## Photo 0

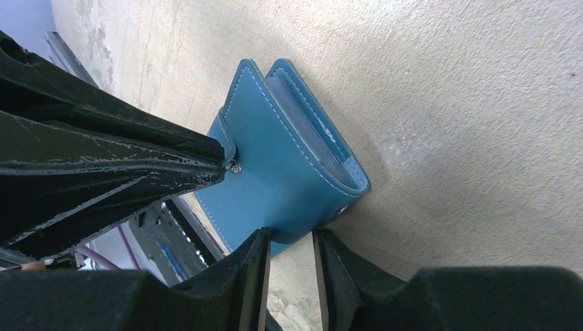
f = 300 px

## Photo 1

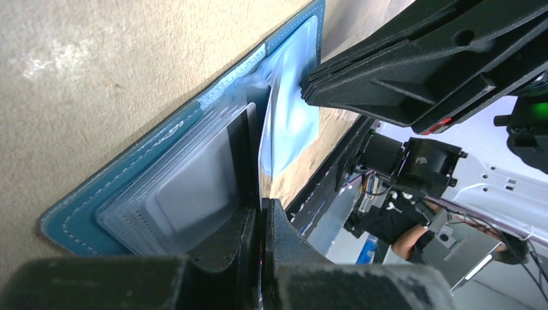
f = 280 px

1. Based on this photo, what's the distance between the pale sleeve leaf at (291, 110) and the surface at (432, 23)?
Around 8.8 centimeters
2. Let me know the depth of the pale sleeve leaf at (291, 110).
Around 16.8 centimeters
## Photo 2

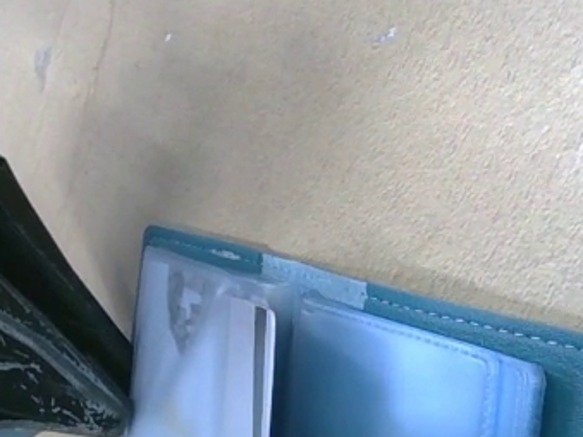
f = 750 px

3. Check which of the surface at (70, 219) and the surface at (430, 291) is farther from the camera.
The surface at (70, 219)
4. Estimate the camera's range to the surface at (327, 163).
Around 17.7 centimeters
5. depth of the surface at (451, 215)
Around 14.9 centimeters
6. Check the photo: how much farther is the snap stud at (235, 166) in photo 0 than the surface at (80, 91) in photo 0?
Around 5.7 centimeters
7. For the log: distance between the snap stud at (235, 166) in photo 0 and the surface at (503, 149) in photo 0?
Around 11.5 centimeters
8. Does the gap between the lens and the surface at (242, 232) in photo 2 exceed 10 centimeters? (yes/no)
Yes
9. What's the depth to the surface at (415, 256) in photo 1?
Around 155.5 centimeters
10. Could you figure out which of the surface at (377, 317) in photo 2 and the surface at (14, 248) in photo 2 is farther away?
The surface at (14, 248) in photo 2
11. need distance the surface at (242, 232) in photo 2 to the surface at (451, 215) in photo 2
Around 6.9 centimeters
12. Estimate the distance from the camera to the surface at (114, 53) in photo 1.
Around 7.0 centimeters
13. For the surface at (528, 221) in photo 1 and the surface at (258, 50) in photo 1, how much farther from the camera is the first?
Around 25.4 centimeters
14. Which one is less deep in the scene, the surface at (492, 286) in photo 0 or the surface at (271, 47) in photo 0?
The surface at (492, 286) in photo 0
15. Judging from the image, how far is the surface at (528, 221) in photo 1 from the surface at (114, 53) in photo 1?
Around 50.4 centimeters
